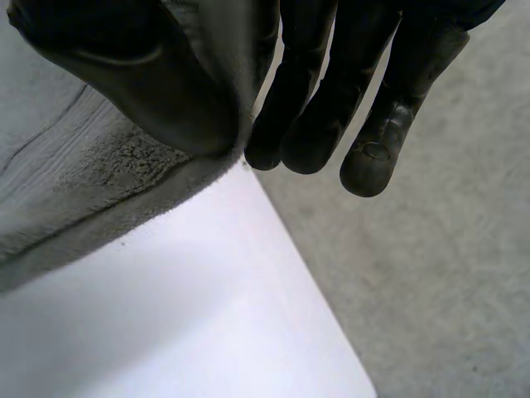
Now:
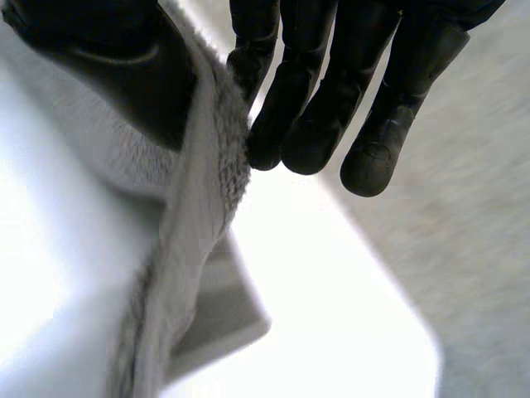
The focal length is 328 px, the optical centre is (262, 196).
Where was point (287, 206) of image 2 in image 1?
[248, 253]
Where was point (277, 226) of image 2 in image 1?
[236, 275]
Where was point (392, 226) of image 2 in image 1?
[345, 278]
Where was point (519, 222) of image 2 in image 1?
[454, 288]
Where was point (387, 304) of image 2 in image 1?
[334, 354]
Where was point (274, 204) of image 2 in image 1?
[236, 252]
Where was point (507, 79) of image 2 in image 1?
[451, 161]
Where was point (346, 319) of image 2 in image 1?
[293, 370]
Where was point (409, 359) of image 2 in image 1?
out of view
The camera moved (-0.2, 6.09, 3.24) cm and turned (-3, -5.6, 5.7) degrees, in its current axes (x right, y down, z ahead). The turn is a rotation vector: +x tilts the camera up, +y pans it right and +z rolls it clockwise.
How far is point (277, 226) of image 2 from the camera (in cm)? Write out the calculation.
Match in image 1: (236, 275)
Lens distortion: small
Corrected for the turn = (236, 275) rotated by (3, 5.6, -5.7) degrees = (275, 257)
Parallax in y = 257 - 226 = 31 px
Pixels from centre = 257 - 196 = 61 px
Depth = (focal length · move down - pixels from centre · move ahead) / parallax = (328 · 6.09 - 61 · 3.24) / 31 = (1997.52 - 197.64) / 31 = 1799.88 / 31 = 58.1 cm
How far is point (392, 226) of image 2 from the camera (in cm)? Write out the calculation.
Match in image 1: (345, 278)
Lens distortion: small
Corrected for the turn = (345, 278) rotated by (3, 5.6, -5.7) degrees = (386, 252)
Parallax in y = 252 - 226 = 26 px
Pixels from centre = 252 - 196 = 56 px
Depth = (focal length · move down - pixels from centre · move ahead) / parallax = (328 · 6.09 - 56 · 3.24) / 26 = (1997.52 - 181.44) / 26 = 1816.08 / 26 = 69.8 cm
